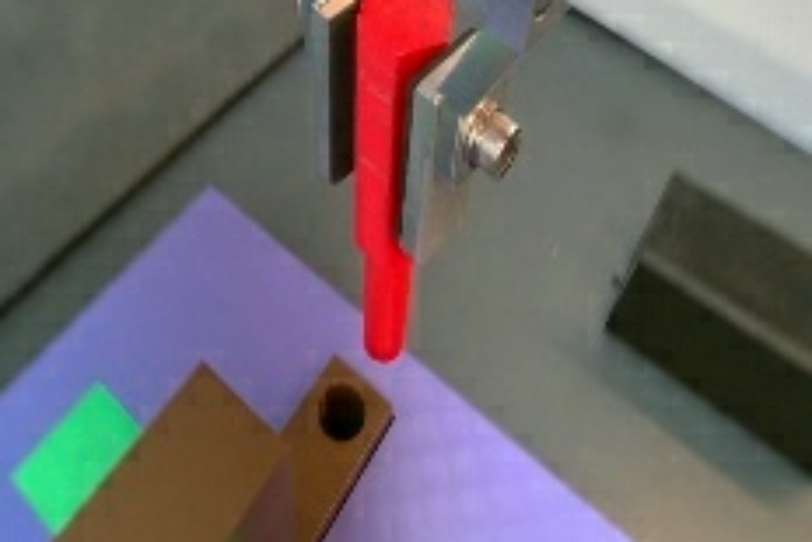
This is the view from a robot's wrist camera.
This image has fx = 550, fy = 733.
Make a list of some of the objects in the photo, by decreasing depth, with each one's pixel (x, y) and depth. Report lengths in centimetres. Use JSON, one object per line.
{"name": "black block", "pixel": [712, 295], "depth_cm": 27.6}
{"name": "green cube", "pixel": [64, 470], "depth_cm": 15.3}

